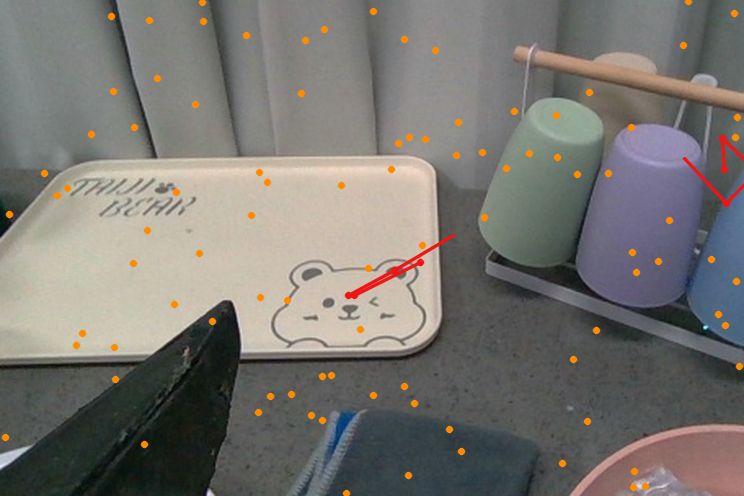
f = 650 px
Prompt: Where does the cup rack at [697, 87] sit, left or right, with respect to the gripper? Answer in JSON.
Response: {"value": "right"}

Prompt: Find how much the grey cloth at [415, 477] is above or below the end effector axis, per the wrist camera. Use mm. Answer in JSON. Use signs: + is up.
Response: {"up_mm": -260}

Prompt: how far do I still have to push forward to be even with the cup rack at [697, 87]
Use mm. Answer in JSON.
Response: {"value_mm": 377}

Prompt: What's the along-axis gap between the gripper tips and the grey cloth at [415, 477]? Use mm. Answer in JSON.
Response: {"value_mm": 153}

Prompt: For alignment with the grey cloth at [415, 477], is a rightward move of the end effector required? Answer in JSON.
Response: {"value": false}

